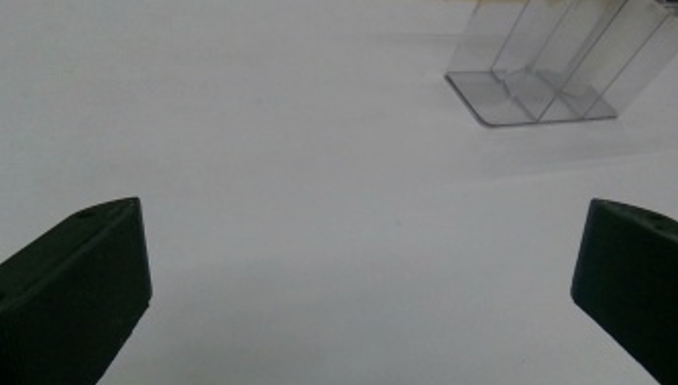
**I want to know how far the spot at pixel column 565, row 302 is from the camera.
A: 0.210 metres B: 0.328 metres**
A

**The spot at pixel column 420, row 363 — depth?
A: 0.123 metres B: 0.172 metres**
B

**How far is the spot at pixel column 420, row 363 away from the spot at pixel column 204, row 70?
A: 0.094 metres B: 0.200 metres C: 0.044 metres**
B

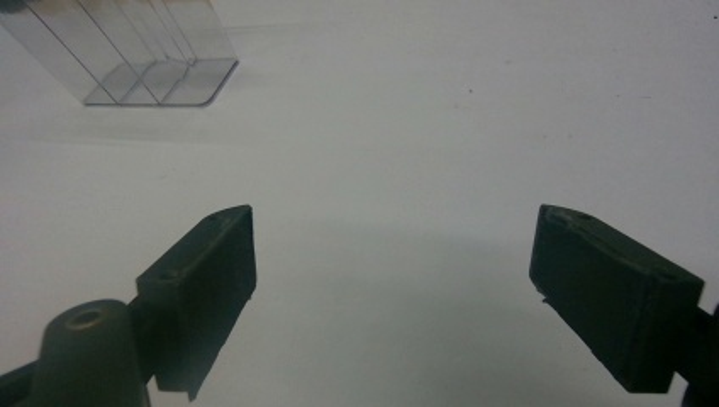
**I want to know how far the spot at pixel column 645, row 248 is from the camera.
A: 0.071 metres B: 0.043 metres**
A

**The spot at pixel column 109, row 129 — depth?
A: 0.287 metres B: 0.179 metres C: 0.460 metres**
A

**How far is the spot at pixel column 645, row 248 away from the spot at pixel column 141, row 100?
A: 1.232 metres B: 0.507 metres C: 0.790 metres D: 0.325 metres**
D

